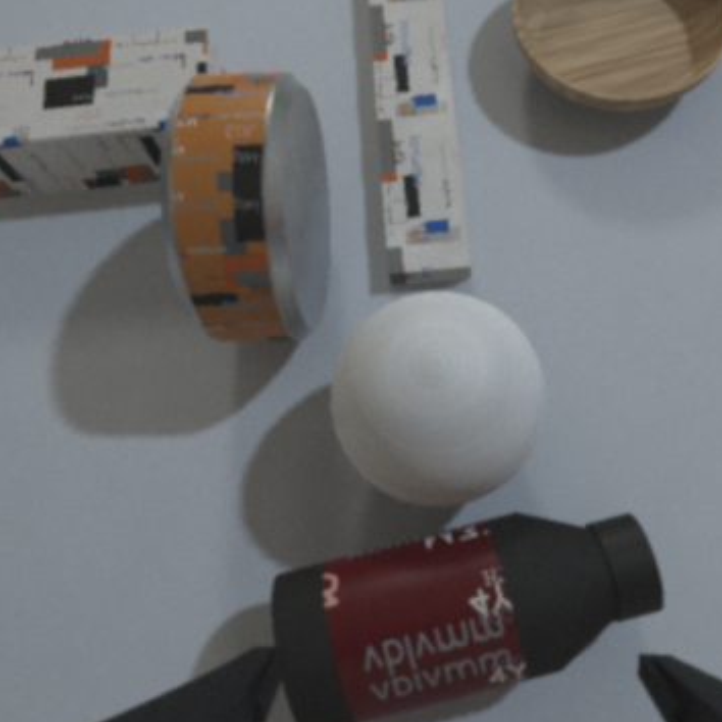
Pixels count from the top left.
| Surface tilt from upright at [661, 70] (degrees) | 90 |
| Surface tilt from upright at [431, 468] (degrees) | 38 |
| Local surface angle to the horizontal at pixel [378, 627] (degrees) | 2 |
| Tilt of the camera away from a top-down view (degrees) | 20 |
